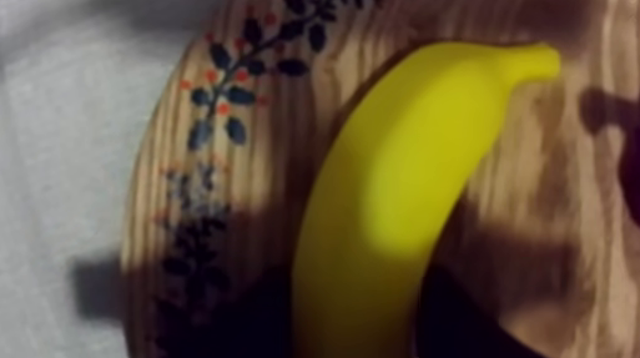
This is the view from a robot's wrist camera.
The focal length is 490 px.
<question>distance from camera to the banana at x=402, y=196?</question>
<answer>11 centimeters</answer>
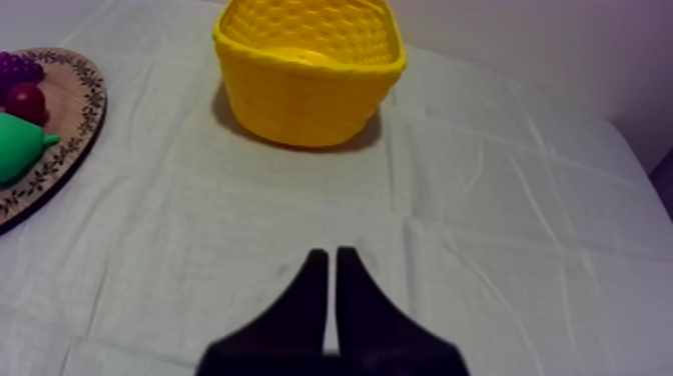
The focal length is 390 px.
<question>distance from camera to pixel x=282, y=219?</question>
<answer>32 centimeters</answer>
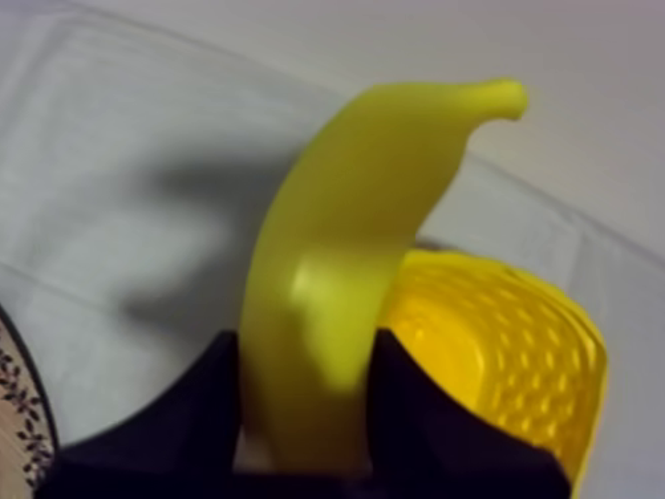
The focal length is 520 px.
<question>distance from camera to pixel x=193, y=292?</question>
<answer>32 centimeters</answer>
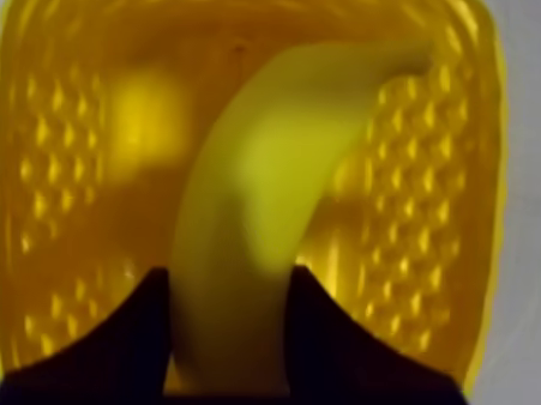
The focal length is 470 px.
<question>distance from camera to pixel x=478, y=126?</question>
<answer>17 centimeters</answer>
